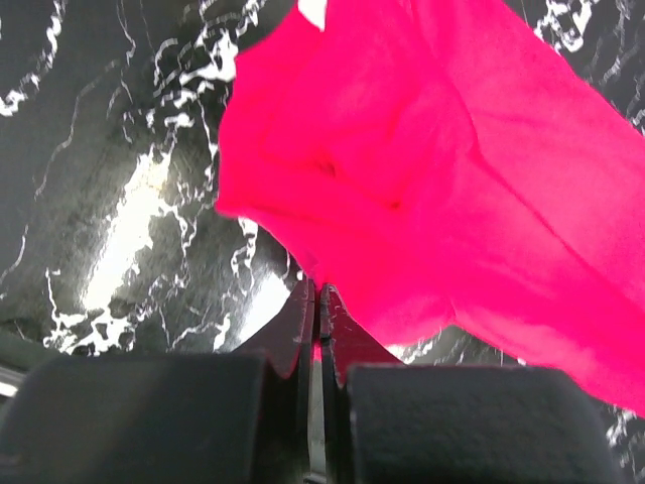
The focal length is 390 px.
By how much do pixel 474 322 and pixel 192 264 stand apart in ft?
0.91

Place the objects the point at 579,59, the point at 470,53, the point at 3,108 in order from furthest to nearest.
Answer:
the point at 579,59
the point at 470,53
the point at 3,108

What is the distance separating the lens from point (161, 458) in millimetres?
32

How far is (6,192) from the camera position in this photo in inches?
12.33

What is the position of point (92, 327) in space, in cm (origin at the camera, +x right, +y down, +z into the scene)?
(-20.3, 7.1, 34.1)

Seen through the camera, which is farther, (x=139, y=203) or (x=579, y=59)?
(x=579, y=59)

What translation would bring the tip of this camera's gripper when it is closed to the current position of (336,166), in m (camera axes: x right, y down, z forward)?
(0.012, -0.088, 0.196)

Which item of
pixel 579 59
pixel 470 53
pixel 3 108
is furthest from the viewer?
pixel 579 59

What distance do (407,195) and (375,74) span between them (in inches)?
4.45

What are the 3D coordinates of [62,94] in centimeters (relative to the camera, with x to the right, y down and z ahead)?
(-21.0, -12.2, 31.3)

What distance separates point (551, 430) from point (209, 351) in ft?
1.20

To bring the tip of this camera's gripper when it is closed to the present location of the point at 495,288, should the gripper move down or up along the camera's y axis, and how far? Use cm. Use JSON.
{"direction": "down", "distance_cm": 2.5}

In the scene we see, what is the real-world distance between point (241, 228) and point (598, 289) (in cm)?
39.7

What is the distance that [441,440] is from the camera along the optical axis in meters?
0.04

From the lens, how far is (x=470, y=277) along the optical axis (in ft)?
1.28

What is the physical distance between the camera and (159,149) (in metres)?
0.33

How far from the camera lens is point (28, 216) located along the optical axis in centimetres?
31.9

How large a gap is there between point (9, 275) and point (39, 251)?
0.101 feet

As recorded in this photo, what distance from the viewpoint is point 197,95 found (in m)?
0.33

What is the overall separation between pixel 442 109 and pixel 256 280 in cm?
23.9

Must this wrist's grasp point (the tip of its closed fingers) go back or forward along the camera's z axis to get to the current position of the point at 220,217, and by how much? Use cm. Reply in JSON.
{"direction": "forward", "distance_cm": 20.2}

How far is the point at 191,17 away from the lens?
0.33 meters

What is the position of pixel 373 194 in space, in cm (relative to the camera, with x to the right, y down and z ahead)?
(4.5, -4.7, 35.7)

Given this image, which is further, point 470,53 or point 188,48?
point 470,53

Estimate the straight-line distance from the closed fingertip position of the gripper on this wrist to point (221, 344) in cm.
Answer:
24.9

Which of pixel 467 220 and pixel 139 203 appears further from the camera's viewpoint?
pixel 467 220

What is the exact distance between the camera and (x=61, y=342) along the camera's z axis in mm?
337
